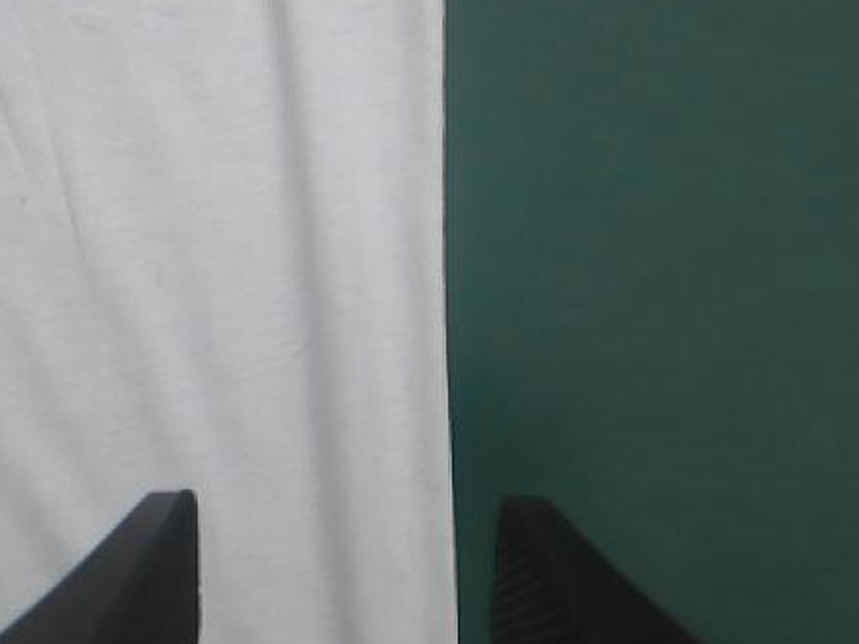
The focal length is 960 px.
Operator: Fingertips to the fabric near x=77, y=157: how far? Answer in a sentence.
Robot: That's about 24.4 cm.
